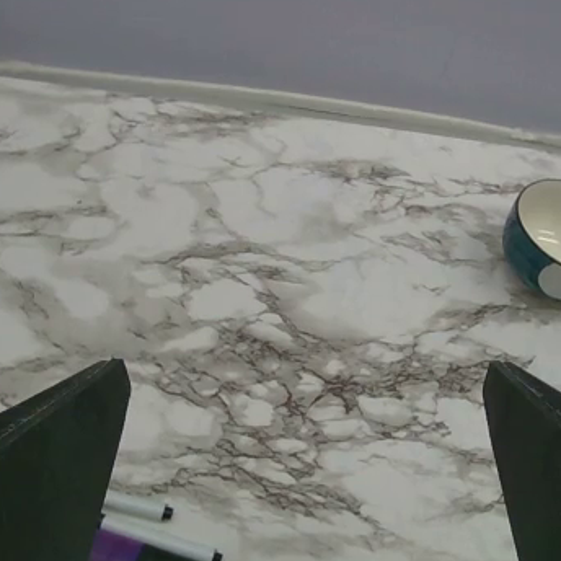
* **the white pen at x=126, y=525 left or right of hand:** left
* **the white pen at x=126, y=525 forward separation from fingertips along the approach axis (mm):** 54
